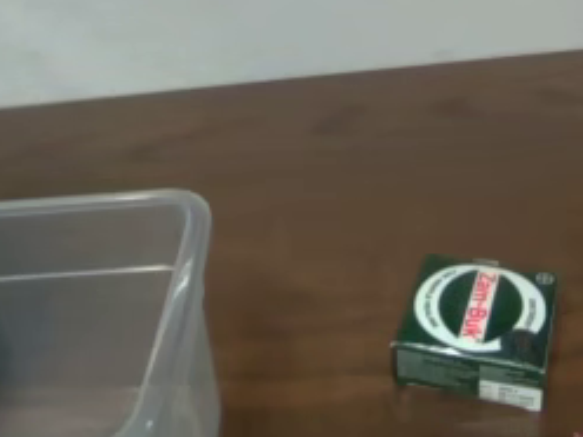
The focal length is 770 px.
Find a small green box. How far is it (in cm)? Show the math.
Pixel: (478, 320)
Opposite edges: (408, 315), (549, 343)
Size in the image = √((549 - 408)² + (343 - 315)²) = 144 px
True size ≈ 5.9 cm
Distance = focal length · true size / size in the image = 770 · 5.9 / 144 = 31.5 cm
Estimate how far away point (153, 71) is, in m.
0.605
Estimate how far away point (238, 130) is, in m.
0.544
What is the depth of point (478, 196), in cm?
44.1
